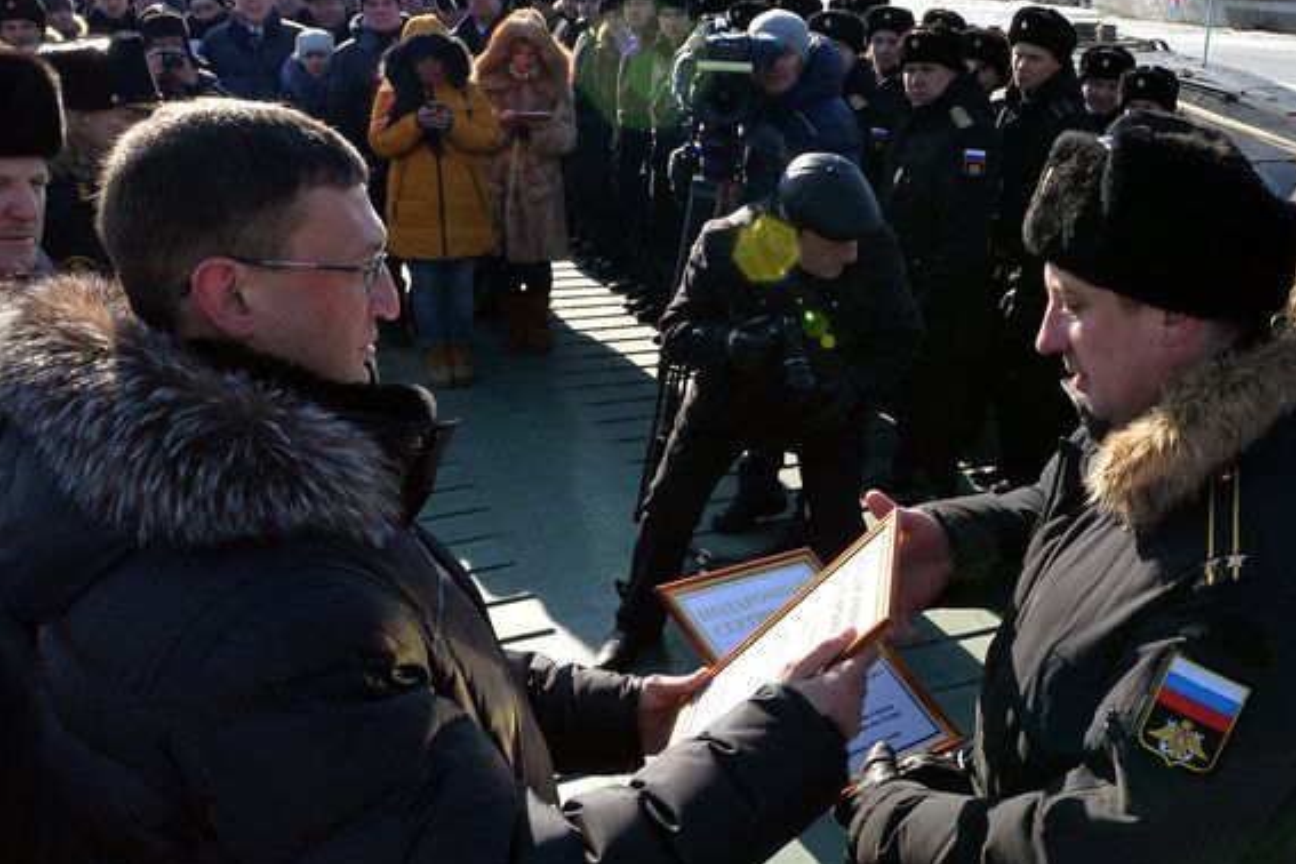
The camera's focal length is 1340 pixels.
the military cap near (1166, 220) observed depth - 1.47 m
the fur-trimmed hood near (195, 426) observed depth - 1.27 m
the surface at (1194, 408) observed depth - 1.45 m
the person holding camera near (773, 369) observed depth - 2.95 m
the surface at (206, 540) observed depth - 1.22 m
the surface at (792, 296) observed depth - 3.06 m
